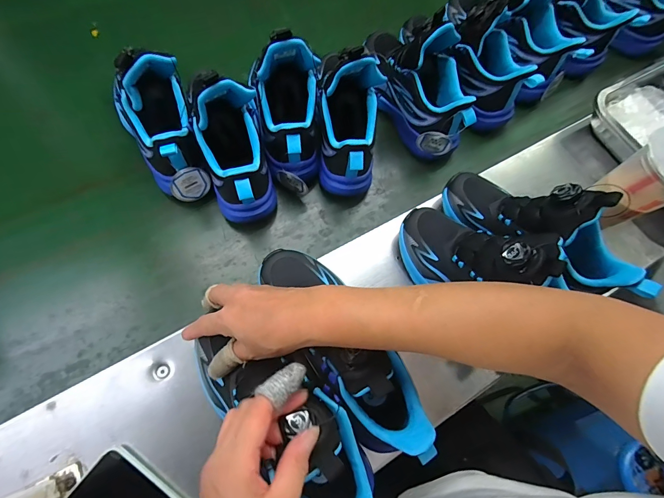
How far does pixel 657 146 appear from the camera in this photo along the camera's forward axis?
15.75 inches

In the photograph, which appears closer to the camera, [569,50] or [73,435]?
[73,435]

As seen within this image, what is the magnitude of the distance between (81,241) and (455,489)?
20.43 inches

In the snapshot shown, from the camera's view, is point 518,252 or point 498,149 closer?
point 518,252

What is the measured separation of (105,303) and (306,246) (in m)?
0.254

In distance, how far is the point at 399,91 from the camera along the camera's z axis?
1.691 feet

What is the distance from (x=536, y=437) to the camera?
18.68 inches

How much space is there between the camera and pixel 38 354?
0.393m

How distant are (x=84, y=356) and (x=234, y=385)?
204 mm

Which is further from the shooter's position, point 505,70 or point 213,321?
point 505,70

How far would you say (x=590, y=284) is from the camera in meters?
0.375

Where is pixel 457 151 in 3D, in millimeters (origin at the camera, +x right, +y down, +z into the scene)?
(203, -157, 560)

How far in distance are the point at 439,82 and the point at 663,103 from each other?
0.396m

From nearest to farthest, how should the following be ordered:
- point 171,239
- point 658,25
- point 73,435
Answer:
point 73,435 → point 171,239 → point 658,25

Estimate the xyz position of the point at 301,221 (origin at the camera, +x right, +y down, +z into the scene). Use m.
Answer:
(-0.042, -0.038, 0.485)

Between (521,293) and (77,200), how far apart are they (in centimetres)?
53.4

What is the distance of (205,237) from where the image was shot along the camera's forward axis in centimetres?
46.7

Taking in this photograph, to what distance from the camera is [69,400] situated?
36.1cm

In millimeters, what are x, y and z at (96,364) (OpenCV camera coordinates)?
(-268, 131, 394)

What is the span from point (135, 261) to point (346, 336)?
1.051 feet

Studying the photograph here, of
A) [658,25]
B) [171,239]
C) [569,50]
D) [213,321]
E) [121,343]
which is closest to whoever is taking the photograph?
[213,321]

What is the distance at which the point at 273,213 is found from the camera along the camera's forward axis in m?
0.493

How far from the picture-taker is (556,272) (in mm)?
306
